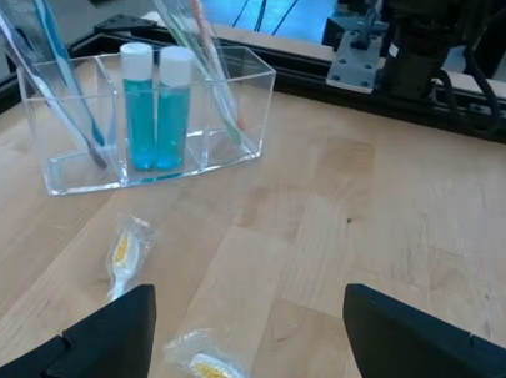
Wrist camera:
**Question:** Tell me how wide the white cap near (x=136, y=50) is. (in centimetres) No need to be exact.
**Answer:** roughly 2 cm

